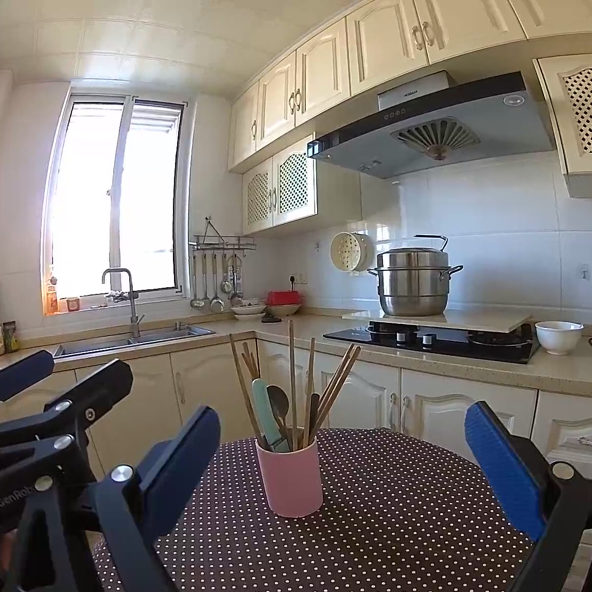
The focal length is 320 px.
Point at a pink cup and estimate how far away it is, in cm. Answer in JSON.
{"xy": [290, 477], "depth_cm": 35.7}
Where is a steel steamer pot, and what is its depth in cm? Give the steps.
Position in the image: (413, 277)
Edges: (379, 299), (448, 264)
Apparent size = sqrt((448 - 379)^2 + (299 - 264)^2) = 77 px
Physical size: about 28.7 cm
Depth = focal length * physical size / apparent size = 320 * 28.7 / 77 = 119.3 cm
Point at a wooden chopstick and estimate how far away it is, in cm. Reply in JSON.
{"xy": [259, 437], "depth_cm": 38.2}
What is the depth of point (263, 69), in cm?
146.3
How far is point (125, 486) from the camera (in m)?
0.065
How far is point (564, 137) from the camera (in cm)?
65.6
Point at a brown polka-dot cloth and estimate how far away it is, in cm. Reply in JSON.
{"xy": [411, 554], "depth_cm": 28.5}
